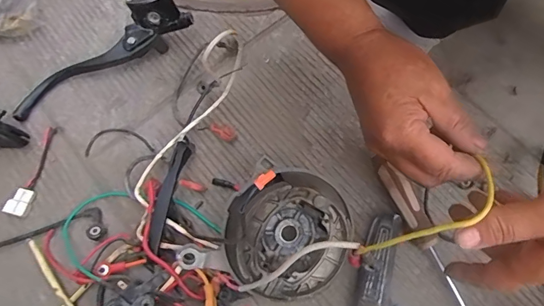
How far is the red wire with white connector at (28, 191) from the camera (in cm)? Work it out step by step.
Opposite edges: (56, 129), (6, 214)
Actual size: about 11.1 cm
Apparent size = sqrt((56 - 6)^2 + (214 - 129)^2) = 99 px
Focal length: about 410 px
Depth = focal length * actual size / apparent size = 410 * 11.1 / 99 = 46.0 cm
